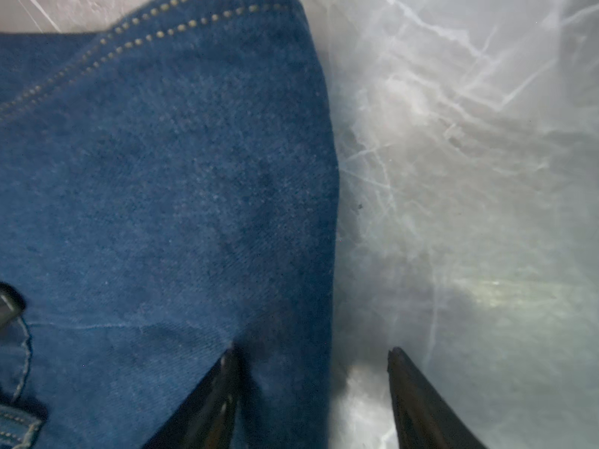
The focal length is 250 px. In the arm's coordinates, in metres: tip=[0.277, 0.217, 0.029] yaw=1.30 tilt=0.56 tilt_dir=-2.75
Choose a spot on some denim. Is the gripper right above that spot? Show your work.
Denim: at (151, 178)
Going straight down, the gripper lands at: (320, 346)
Gap right in the image: about -0.050 m
Gap up in the image: about 0.063 m
Image right, in the arm's axes = (cos(yaw), sin(yaw)) = (cos(1.30), sin(1.30)) = (0.267, 0.964)
Image up, in the arm's axes = (-sin(yaw), cos(yaw)) = (-0.964, 0.267)
Move = gap right * image right + gap up * image up = -0.050 * (0.267, 0.964) + 0.063 * (-0.964, 0.267) = (-0.074, -0.031) m
Target = tip + move = (0.277, 0.217) + (-0.074, -0.031) = (0.203, 0.186) m
Length of the move = sqrt((-0.074)^2 + (-0.031)^2) = 0.080 m
Lined up (within 0.02 m)? 0.080 >= 0.02, so no
